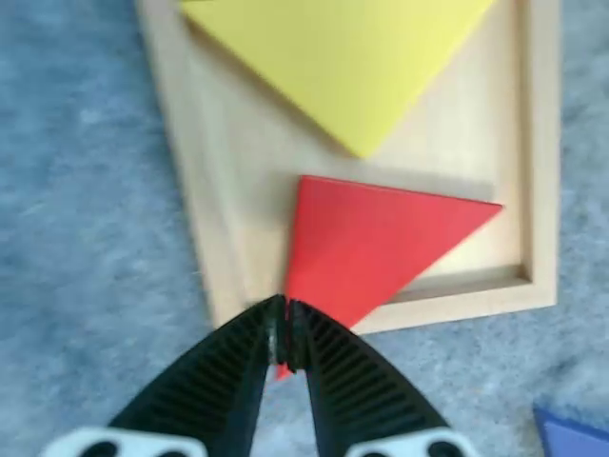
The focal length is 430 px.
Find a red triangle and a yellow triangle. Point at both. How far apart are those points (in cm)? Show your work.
Red triangle: at (371, 239), depth ≈ 14.4 cm
Yellow triangle: at (352, 57), depth ≈ 12.7 cm
Offset across the image ≈ 5.5 cm
Depth offset = 14.4 − 12.7 = 1.7 cm
Straight-line distance = √(offset across the image² + depth offset²) = √(5.5² + 1.7²) = 5.8 cm
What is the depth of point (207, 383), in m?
0.09
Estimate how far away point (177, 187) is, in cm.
14.1
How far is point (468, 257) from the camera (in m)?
0.15
